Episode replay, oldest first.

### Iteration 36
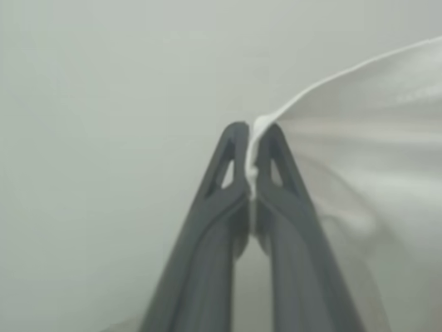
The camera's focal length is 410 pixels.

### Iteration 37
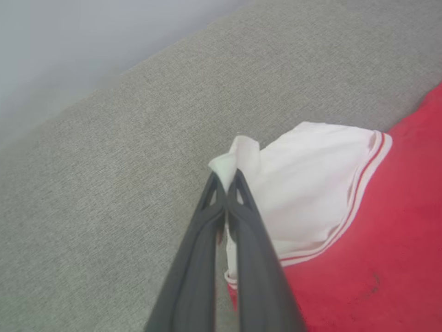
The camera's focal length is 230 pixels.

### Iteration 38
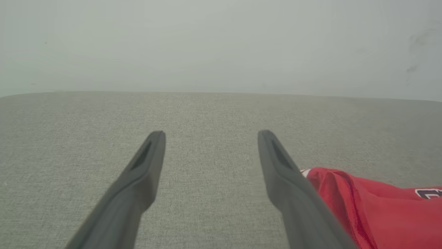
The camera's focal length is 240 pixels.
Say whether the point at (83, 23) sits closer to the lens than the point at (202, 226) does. no
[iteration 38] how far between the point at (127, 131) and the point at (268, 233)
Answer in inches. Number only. 8.9
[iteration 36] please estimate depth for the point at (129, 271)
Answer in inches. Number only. 32.3
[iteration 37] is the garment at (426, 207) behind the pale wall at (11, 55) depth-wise no
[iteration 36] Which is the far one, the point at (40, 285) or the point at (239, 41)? point at (40, 285)
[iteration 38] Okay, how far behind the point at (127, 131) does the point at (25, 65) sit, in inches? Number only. 10.6
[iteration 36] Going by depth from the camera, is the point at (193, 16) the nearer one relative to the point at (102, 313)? yes
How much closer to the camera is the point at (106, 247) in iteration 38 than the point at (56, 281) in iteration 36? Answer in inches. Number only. 31.0
